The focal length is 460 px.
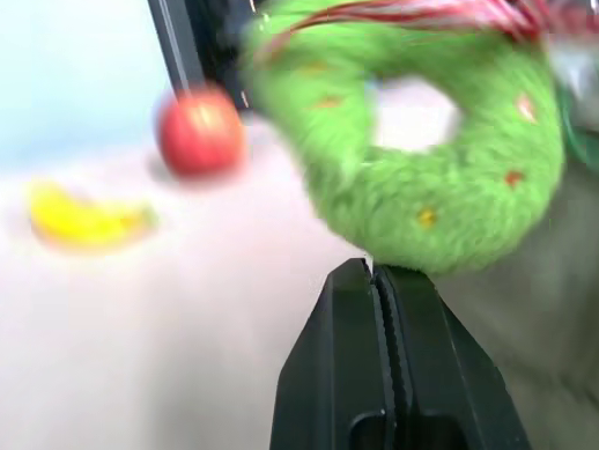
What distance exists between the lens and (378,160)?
85mm

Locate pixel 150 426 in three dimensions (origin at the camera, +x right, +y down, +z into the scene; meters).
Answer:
(-0.066, 0.090, 0.204)

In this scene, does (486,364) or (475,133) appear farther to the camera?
(475,133)

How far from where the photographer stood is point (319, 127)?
3.43 inches

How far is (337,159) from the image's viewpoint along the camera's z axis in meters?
0.084

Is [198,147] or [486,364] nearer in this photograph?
[486,364]

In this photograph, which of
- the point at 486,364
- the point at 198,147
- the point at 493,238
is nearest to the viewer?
the point at 486,364

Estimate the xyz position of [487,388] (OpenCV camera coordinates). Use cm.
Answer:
(2.5, 2.2, 5.9)

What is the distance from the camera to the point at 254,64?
95 millimetres

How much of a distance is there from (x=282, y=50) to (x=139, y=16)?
0.702 m

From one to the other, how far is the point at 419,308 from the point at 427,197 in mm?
21

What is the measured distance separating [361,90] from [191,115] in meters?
0.372

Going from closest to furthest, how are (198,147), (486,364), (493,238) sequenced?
(486,364), (493,238), (198,147)

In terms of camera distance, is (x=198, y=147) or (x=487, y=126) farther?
(x=198, y=147)

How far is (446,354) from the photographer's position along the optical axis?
0.064 meters

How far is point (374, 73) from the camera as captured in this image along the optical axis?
0.304ft

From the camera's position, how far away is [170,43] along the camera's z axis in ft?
2.392

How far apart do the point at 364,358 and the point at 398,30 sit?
0.208ft

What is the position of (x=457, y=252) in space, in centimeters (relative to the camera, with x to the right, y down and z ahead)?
(2.9, 0.5, 8.3)

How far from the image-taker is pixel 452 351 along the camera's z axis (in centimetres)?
6.4

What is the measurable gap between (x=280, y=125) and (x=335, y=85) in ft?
0.045

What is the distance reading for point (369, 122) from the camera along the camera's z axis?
8.9 centimetres

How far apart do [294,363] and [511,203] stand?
0.051 metres
